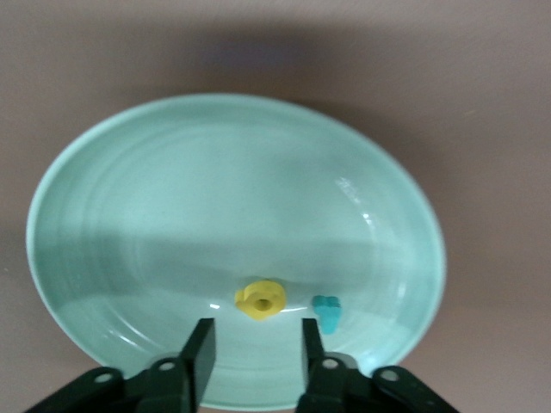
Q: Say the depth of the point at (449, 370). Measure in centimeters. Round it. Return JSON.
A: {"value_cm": 23}
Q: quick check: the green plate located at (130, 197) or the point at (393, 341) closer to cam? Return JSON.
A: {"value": "green plate located at (130, 197)"}
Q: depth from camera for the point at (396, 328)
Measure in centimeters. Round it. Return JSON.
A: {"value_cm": 18}
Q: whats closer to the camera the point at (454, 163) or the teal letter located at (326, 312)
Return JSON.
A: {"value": "point at (454, 163)"}
